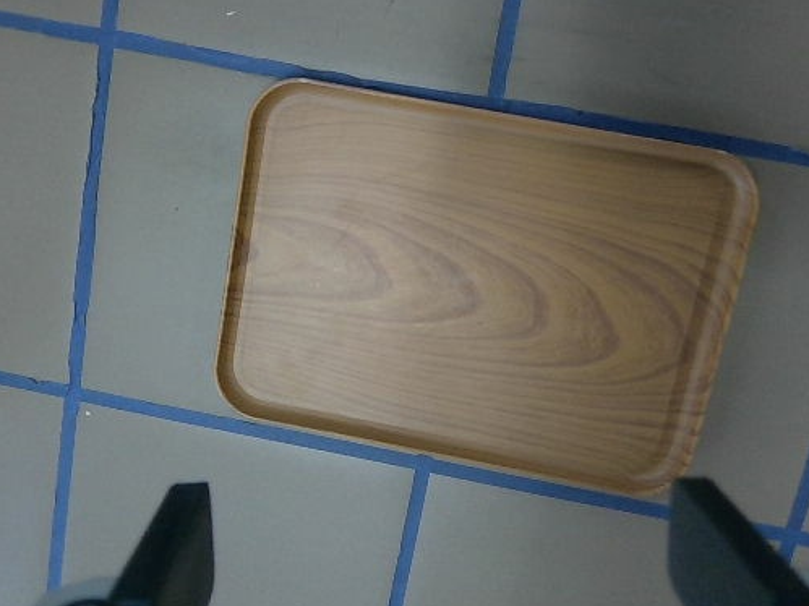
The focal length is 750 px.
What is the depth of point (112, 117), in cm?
47.4
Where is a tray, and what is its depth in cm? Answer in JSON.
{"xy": [467, 284], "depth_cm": 47.1}
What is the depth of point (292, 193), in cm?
46.9
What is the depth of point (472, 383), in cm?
48.2
